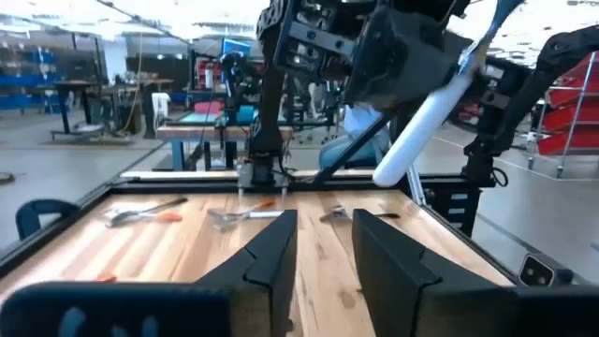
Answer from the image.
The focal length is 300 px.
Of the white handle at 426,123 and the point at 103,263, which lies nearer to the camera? The white handle at 426,123 sits closer.
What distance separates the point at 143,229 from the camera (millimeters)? Close to 570 mm.
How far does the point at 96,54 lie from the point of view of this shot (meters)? Its depth is about 4.678 m.
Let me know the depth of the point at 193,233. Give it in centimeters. Around 56.3 cm.
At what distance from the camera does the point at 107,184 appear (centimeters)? 73.6 cm or so.
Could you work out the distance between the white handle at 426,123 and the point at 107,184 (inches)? Estimated: 31.1 in.
